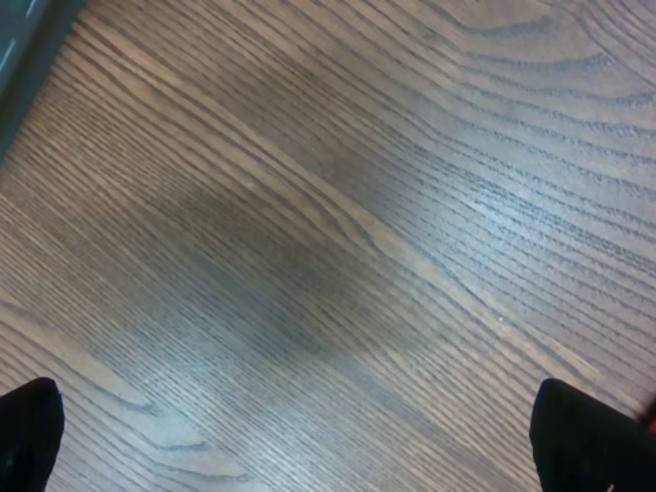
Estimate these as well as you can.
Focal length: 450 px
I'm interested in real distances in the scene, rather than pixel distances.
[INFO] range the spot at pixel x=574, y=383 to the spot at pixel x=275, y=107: 20.9 centimeters
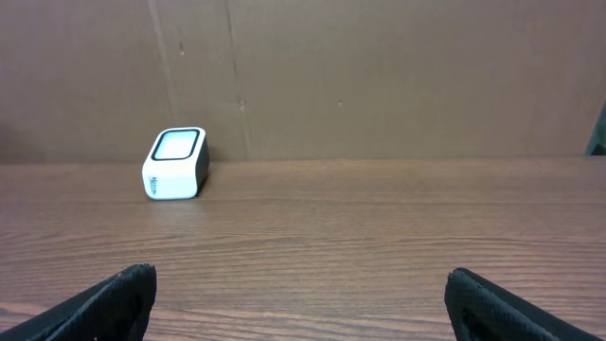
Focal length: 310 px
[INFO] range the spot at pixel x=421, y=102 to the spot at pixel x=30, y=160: 88.8 centimeters
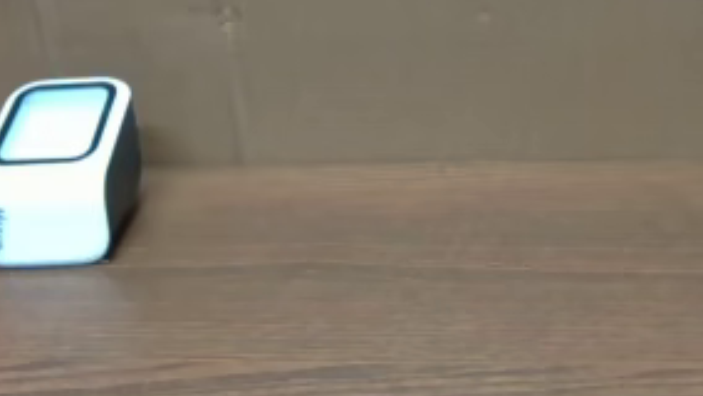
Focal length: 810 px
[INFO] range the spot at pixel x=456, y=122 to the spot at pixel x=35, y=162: 30.4 centimeters
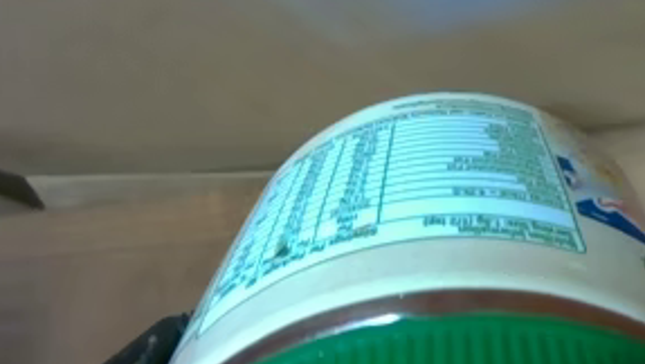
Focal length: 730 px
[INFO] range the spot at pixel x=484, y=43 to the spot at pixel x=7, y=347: 57.6 centimeters
